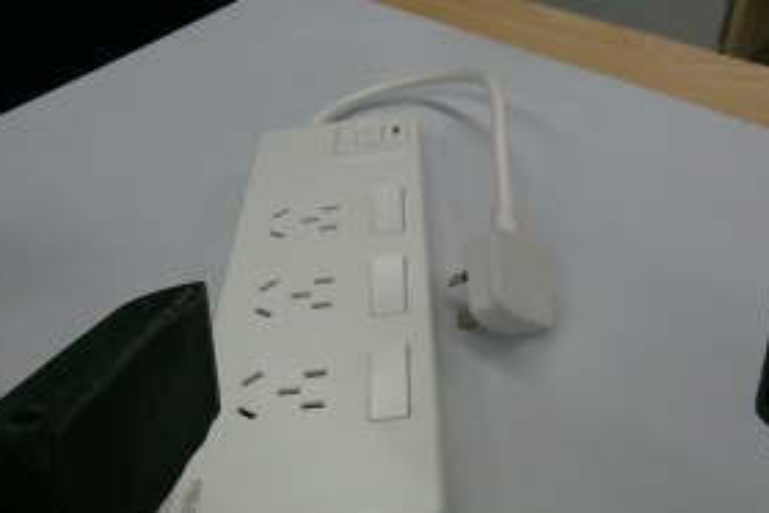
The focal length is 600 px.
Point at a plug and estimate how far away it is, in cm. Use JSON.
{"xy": [511, 310], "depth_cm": 21.9}
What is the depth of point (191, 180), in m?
0.342
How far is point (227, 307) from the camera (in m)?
0.240
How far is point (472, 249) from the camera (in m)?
0.234
